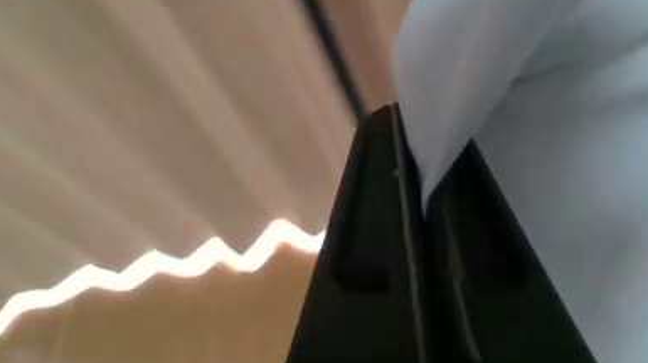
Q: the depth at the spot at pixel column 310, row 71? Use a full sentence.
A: Looking through the camera, the spot at pixel column 310, row 71 is about 91.3 centimeters away.
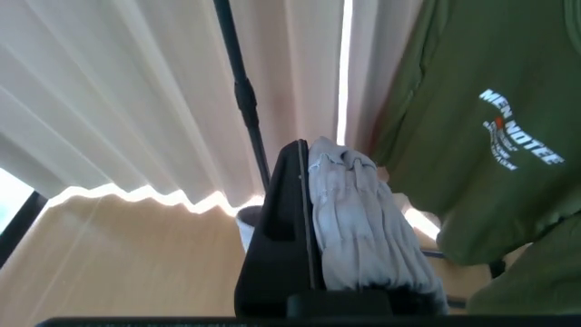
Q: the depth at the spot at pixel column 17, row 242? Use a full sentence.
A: Looking through the camera, the spot at pixel column 17, row 242 is about 139.1 centimeters away.
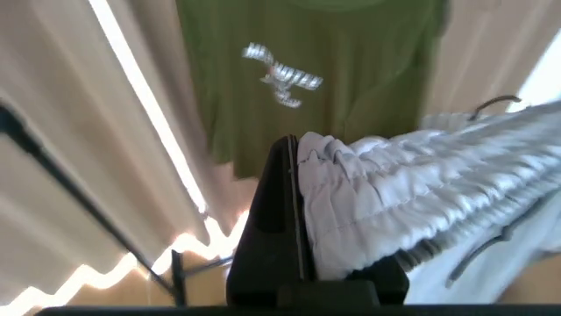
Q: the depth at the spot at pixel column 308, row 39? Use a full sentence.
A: Looking through the camera, the spot at pixel column 308, row 39 is about 40.8 centimeters away.
